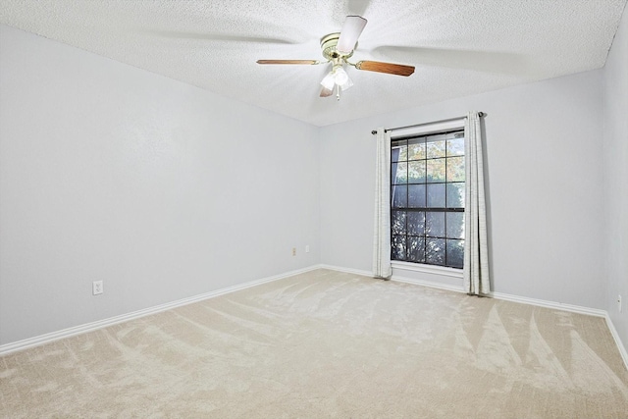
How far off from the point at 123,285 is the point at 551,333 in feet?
12.5

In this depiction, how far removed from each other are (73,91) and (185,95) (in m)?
1.05

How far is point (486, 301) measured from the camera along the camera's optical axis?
346cm

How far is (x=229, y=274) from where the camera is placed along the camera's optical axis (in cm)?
387

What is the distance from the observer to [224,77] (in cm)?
325

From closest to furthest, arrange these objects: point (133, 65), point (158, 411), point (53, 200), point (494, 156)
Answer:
point (158, 411) < point (53, 200) < point (133, 65) < point (494, 156)

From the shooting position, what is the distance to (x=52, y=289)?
8.23 feet

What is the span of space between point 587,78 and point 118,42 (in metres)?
4.38

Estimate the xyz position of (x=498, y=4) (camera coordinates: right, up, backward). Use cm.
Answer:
(123, 137, -208)

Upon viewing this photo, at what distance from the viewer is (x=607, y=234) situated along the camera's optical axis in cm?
289

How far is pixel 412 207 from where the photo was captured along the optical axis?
4488mm

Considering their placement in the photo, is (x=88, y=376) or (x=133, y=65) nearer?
(x=88, y=376)

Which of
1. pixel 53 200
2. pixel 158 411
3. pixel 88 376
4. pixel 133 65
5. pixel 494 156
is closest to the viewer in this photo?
pixel 158 411

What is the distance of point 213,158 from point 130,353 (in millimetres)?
2212

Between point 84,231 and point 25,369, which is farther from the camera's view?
point 84,231

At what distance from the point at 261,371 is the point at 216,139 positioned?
106 inches

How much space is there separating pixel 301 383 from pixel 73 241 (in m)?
2.23

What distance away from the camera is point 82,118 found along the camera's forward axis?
2.68m

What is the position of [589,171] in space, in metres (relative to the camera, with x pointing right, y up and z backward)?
(2.74, 0.38, -3.10)

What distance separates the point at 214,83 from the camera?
11.3 feet

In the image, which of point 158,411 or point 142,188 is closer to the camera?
point 158,411

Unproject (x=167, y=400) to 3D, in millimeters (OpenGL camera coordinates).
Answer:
(-810, -1056, -1719)

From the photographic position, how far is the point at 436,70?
3117mm
